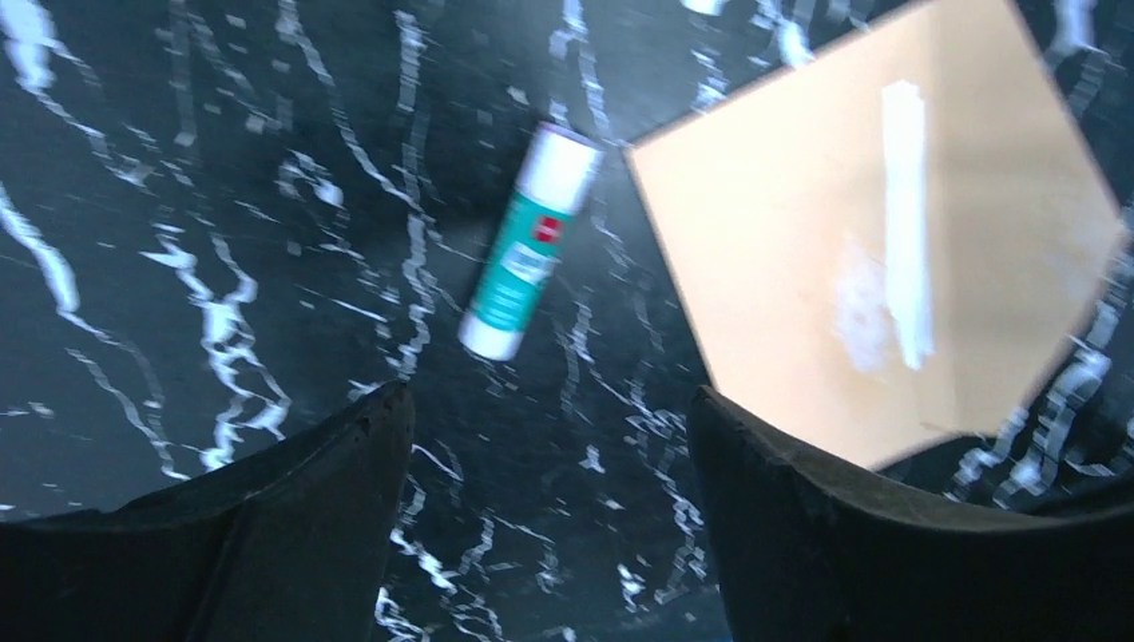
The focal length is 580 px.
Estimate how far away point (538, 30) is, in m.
0.17
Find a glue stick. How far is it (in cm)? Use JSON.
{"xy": [560, 161], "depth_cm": 17.6}
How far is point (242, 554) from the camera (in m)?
0.07
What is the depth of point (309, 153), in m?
0.18
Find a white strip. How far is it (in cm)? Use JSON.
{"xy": [903, 106], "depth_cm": 20.4}
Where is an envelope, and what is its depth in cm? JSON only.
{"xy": [884, 207], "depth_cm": 22.4}
